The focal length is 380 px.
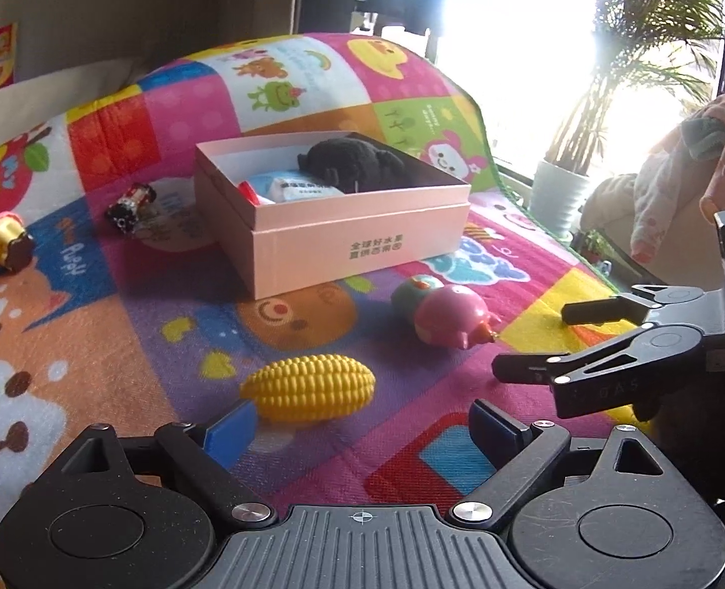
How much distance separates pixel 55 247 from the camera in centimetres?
27.9

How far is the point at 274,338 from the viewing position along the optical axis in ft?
0.74

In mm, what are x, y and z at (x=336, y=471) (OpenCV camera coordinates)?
(-12, 80, 157)

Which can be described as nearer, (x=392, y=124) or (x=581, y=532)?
(x=581, y=532)

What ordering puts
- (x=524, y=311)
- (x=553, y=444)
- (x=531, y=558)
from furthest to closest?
(x=524, y=311) → (x=553, y=444) → (x=531, y=558)

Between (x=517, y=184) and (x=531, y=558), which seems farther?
(x=517, y=184)

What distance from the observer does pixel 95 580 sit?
0.03 meters

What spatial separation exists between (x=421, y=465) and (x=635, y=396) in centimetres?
10.7

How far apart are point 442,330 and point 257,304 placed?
12.3 centimetres

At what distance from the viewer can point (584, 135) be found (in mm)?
1460

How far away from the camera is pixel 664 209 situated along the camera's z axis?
691 mm

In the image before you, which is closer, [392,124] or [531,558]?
[531,558]

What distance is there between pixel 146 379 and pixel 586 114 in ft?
6.40

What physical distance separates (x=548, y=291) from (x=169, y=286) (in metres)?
0.32

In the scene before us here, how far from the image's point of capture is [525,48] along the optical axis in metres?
1.83

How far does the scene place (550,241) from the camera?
43.4cm

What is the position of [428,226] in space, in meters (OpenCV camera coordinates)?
(0.055, -0.057, 0.306)

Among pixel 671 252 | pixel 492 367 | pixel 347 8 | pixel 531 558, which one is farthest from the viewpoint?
pixel 347 8

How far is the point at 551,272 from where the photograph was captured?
0.35 meters

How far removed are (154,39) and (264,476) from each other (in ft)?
4.02

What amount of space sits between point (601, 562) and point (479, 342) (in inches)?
7.19

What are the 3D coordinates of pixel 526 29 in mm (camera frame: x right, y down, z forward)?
(1013, -1666, 1749)

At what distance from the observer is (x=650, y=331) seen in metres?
0.16
